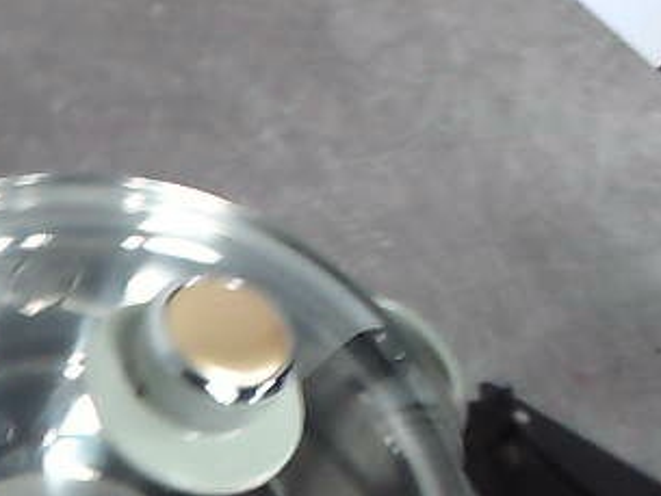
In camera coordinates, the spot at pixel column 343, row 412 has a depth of 40.2 cm.
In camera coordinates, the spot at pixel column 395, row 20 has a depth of 89.7 cm.
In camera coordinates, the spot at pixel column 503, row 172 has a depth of 79.0 cm.
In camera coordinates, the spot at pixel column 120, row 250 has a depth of 38.5 cm.
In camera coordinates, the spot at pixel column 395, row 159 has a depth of 73.8 cm.
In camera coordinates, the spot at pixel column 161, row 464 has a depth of 27.4 cm.
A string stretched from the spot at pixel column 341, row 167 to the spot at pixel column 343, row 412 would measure 32.3 cm.
